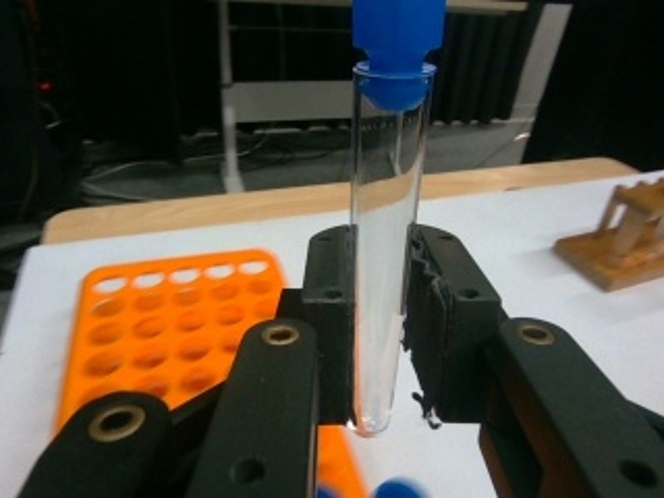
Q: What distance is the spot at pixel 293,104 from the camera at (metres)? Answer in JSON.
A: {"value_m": 1.80}
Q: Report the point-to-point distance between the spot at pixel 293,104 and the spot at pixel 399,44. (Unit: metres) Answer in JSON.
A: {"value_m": 1.83}
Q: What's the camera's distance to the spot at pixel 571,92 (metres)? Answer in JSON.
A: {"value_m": 1.43}
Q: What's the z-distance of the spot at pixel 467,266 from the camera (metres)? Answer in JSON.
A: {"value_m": 0.09}
